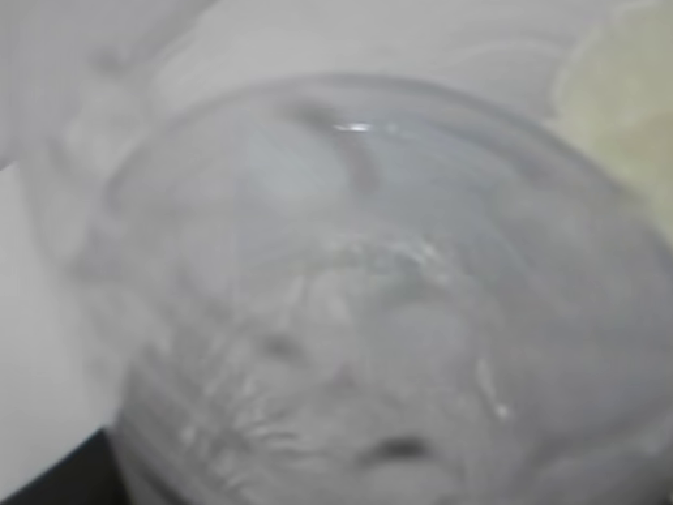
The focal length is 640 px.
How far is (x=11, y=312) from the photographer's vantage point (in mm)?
327

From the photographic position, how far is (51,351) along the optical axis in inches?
12.14

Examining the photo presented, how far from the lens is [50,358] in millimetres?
306

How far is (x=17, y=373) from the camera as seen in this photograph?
0.31m

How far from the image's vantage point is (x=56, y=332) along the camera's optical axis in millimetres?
313

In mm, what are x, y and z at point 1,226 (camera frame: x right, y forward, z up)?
(-186, 359, 15)

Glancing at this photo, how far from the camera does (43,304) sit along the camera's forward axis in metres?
0.32

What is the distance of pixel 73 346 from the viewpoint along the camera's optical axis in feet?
1.00

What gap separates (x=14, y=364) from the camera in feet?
1.01

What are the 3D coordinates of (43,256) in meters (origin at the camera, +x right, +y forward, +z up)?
(-0.154, 0.339, -0.002)

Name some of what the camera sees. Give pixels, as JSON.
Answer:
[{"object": "bottle", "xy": [398, 334]}]
